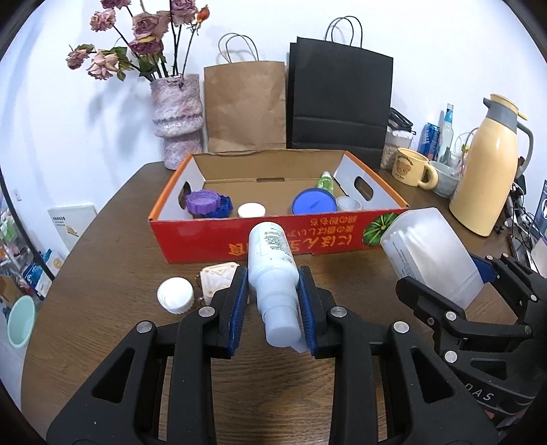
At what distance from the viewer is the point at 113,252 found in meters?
0.253

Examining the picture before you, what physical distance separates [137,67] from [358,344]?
22.10 inches

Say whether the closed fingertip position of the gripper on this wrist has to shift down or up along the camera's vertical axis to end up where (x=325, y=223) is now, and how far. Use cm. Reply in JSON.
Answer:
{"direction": "up", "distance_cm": 2.7}

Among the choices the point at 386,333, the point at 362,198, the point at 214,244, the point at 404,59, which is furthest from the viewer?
the point at 404,59

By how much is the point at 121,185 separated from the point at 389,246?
2.586 ft

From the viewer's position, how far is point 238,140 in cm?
50.2

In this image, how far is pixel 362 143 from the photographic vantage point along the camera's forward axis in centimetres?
48.0

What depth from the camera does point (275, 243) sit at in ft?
0.414

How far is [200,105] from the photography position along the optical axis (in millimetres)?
441

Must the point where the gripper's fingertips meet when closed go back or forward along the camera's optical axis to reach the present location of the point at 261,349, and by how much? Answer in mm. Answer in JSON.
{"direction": "forward", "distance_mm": 36}

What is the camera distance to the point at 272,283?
0.097 m

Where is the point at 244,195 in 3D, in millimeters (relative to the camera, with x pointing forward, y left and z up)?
(388, 51, 40)

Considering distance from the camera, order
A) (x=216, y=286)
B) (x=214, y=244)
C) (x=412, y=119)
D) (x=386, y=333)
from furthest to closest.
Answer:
(x=412, y=119) > (x=214, y=244) > (x=216, y=286) > (x=386, y=333)

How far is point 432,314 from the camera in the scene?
82 millimetres

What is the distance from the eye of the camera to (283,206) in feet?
1.176

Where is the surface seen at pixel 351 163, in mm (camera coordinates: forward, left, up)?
(389, -159, 106)

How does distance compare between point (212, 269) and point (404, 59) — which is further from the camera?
point (404, 59)

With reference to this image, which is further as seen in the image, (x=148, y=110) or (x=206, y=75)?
(x=148, y=110)

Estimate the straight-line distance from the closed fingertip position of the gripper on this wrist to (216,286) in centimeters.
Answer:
8.4

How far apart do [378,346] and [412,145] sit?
2.553 ft

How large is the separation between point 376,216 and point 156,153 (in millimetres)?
612

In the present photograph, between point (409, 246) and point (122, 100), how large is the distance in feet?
2.417

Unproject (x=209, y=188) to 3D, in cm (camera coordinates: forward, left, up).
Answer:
(40.8, 12.6, 5.7)

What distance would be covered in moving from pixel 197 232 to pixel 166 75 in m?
0.385

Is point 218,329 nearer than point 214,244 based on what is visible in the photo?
Yes

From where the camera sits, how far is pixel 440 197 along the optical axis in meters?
0.425

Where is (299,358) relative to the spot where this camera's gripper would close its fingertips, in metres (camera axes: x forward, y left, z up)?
(0.029, -0.025, -0.094)
